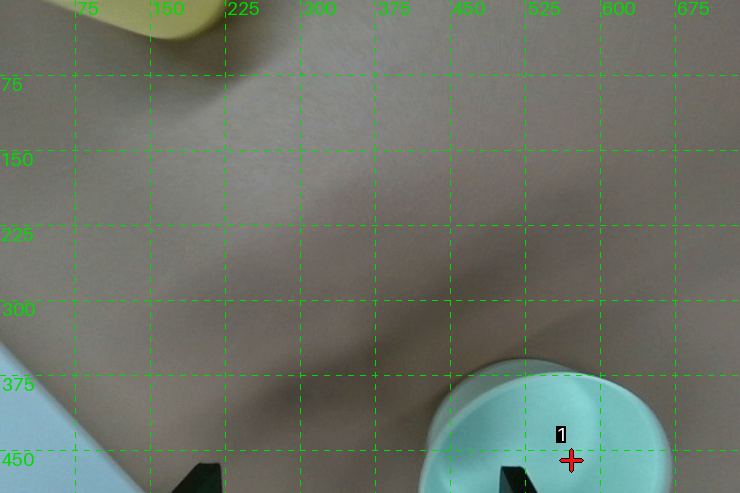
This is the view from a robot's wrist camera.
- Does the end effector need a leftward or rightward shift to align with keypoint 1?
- Compared with the jaws, keypoint 1 is off to the right.
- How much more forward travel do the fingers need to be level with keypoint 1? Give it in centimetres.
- The fingertips would draw even with keypoint 1 after a forward move of 10.6 centimetres.
